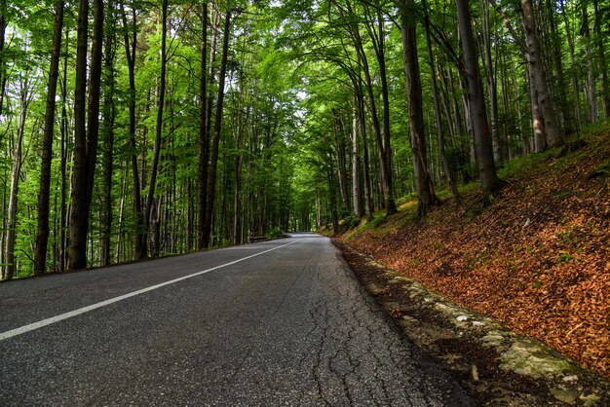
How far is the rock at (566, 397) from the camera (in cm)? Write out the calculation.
Opposite edges: (550, 392), (579, 395)
Physical size ≈ 17.4 cm
Size in pixels = √((579 - 550)² + (395 - 392)²) = 29 px
Focal length ≈ 310 px
Distance = focal length · physical size / size in pixels = 310 · 17.4 / 29 = 186.0 cm
